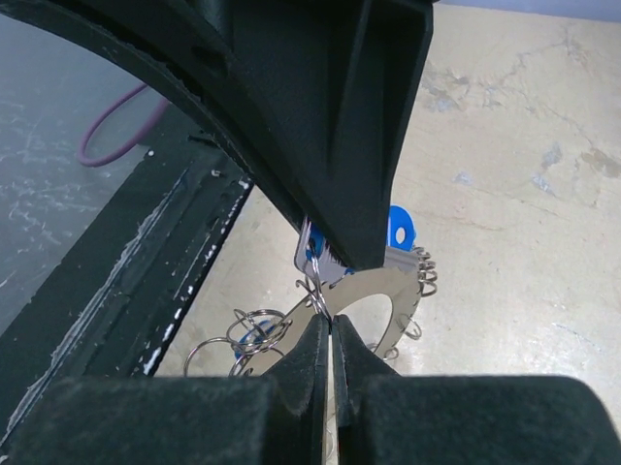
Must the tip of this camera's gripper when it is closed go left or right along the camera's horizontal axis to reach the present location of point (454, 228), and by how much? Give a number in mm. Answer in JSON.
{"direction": "right", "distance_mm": 112}

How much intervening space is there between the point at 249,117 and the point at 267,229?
254 mm

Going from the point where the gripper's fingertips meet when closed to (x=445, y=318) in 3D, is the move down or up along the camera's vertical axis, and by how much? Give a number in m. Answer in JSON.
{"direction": "down", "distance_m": 0.033}

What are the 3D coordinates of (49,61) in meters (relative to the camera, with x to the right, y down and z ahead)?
(-0.313, -0.206, 0.525)

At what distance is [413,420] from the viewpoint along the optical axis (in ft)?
0.104

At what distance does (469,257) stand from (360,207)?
0.736 feet

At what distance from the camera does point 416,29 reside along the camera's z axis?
11.7 cm

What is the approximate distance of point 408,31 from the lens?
0.119m

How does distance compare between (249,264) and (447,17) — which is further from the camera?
(447,17)

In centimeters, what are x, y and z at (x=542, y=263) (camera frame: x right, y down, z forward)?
(18.0, 2.4, 31.4)

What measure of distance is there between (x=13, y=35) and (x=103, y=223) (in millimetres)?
385

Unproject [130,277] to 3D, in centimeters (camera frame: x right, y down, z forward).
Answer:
(-13.7, 3.5, 33.0)

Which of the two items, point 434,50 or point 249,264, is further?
point 434,50

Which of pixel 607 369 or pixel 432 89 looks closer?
pixel 607 369

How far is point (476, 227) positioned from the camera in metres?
0.340

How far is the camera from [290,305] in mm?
310

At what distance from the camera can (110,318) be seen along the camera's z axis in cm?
30.9

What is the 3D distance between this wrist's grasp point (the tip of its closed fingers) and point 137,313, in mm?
213

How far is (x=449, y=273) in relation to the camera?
1.034ft

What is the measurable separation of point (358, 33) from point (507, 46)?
49.0 centimetres

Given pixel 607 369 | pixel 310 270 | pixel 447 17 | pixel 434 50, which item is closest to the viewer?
pixel 310 270

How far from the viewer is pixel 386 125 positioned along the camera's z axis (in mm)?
129

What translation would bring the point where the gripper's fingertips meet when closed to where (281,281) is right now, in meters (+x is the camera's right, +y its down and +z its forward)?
(-0.029, 0.009, 0.176)

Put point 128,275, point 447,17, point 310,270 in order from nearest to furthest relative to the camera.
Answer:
point 310,270, point 128,275, point 447,17

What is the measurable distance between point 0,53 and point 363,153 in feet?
1.993

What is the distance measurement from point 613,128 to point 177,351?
1.476 ft

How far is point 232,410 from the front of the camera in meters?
0.033
